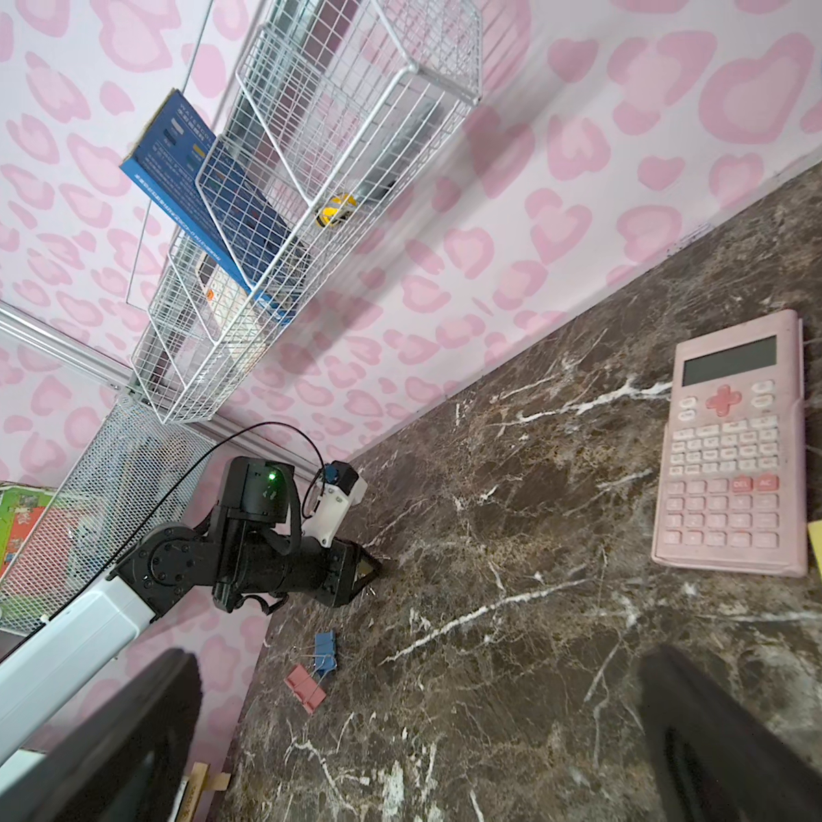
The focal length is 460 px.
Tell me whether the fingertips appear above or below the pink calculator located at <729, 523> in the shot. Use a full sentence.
The fingertips appear below the pink calculator located at <729, 523> in the shot.

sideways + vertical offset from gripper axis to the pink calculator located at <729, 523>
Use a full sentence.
In the tool frame, pointing the fingers straight at the pink calculator located at <729, 523> calls for a shift of 187 millimeters to the right and 89 millimeters down.

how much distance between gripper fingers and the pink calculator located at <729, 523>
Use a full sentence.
The Euclidean distance from the gripper fingertips to the pink calculator located at <729, 523> is 259 millimeters.

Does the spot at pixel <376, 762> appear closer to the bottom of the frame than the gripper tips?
Yes.

